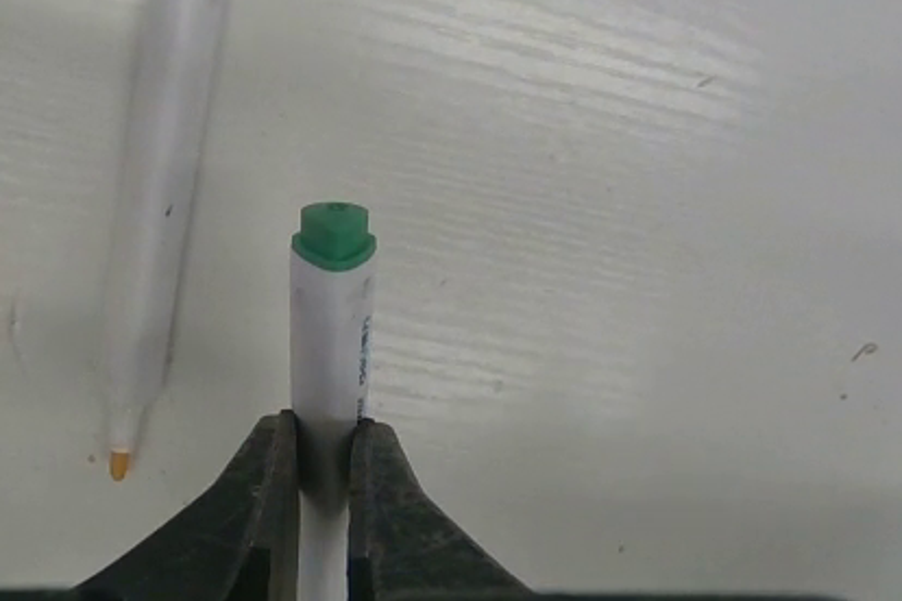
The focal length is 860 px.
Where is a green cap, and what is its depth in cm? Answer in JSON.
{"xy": [336, 242], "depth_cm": 12.1}
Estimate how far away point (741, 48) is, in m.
0.185
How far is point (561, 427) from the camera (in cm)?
20.8
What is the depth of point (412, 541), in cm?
9.0
